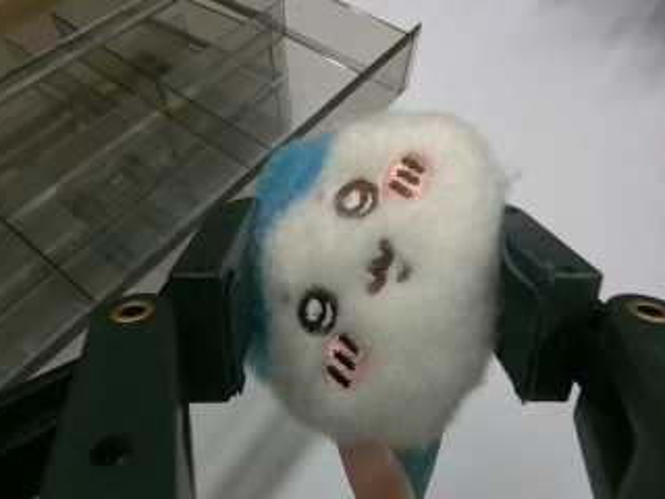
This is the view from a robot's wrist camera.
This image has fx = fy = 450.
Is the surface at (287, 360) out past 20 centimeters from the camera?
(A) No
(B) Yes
(A) No
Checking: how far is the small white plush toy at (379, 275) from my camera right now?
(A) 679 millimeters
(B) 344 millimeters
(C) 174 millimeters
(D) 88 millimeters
(D) 88 millimeters
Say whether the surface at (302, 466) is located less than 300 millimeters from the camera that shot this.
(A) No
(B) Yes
(B) Yes
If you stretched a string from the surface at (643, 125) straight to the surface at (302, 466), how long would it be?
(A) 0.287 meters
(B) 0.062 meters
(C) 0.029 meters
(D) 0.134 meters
(A) 0.287 meters
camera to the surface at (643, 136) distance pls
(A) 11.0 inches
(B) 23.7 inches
(A) 11.0 inches
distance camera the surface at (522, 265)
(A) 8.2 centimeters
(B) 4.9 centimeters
(A) 8.2 centimeters
